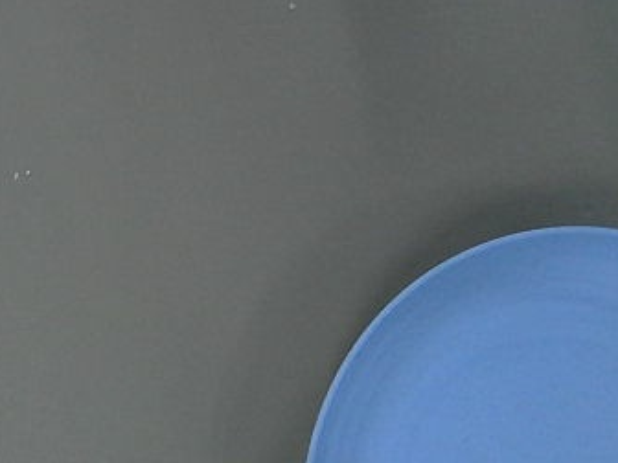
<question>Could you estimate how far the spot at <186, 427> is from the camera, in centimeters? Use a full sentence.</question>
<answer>The spot at <186, 427> has a depth from the camera of 34.4 centimeters.</answer>
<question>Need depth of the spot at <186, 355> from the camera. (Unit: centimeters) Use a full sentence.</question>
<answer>In camera coordinates, the spot at <186, 355> has a depth of 34.6 centimeters.</answer>
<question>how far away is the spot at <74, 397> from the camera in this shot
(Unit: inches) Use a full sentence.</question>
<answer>The camera sees the spot at <74, 397> at a depth of 13.3 inches.</answer>
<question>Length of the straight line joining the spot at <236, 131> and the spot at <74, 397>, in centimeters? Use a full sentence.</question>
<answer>A straight line from the spot at <236, 131> to the spot at <74, 397> would be 12.7 centimeters long.</answer>
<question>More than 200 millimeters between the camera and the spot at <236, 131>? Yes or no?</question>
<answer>yes</answer>
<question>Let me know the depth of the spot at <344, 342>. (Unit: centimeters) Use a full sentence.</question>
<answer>The range from the camera to the spot at <344, 342> is 35.8 centimeters.</answer>
